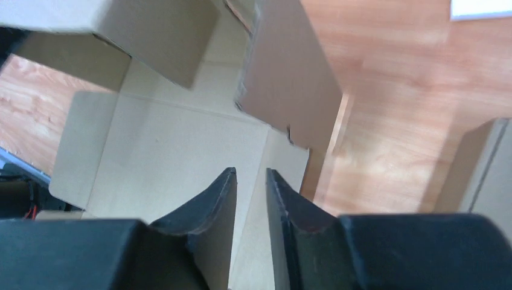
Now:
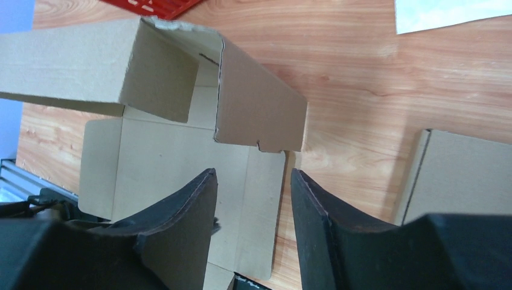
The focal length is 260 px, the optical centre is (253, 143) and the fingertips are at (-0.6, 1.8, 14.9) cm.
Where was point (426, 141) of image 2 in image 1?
[500, 132]
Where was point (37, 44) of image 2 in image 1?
out of view
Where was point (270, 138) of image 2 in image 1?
[300, 122]
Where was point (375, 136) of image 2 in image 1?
[413, 133]
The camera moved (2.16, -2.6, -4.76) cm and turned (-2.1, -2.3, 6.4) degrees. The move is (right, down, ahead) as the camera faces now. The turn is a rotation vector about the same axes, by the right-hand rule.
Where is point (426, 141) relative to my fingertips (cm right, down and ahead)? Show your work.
Match in image 1: (500, 132)
Lens distortion: small
Corrected for the turn = (500, 132) rotated by (2.1, 2.3, -6.4) degrees = (518, 92)
Disparity in x = 518 - 426 = 92 px
Pixels from centre = 518 - 253 = 265 px
Depth = (focal length * move right - pixels from centre * move ahead) / disparity = (260 * 2.16 - 265 * (-4.76)) / 92 = (561.6 - (-1261.4)) / 92 = 1823 / 92 = 19.8 cm
Right of the camera ≈ 13.4 cm
Down from the camera ≈ -0.2 cm
From the fingertips = (right, down, depth) - fingertips = (13.4, -0.2, 19.8) - (-0.6, 1.8, 14.9) = (14.0, -2.0, 4.9) cm
If I closed now, would that point be between the fingertips? no
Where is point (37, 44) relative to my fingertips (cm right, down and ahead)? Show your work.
Match in image 1: out of view, so can't triangulate
Depth by eye ≈ 21.8 cm
Right of the camera ≈ -18.4 cm
Down from the camera ≈ -8.4 cm
From the fingertips = (right, down, depth) - fingertips = (-18.4, -8.4, 21.8) - (-0.6, 1.8, 14.9) = (-17.8, -10.2, 6.9) cm
If I closed now, would that point be between the fingertips? no
